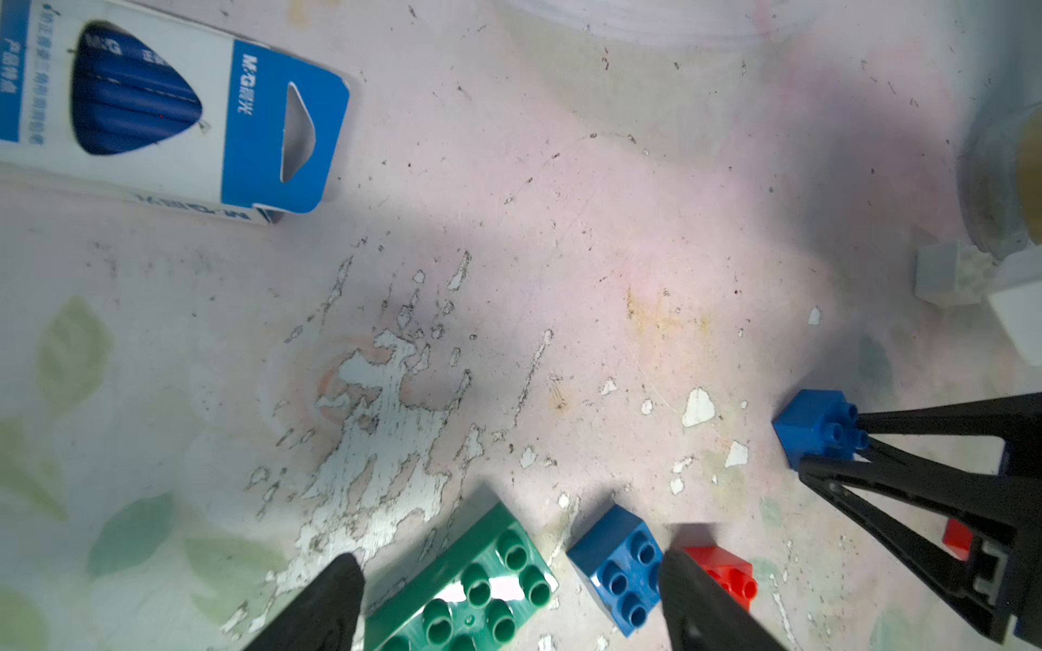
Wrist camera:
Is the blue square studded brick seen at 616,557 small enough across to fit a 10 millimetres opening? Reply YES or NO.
NO

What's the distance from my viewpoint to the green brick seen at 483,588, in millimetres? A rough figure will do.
127 millimetres

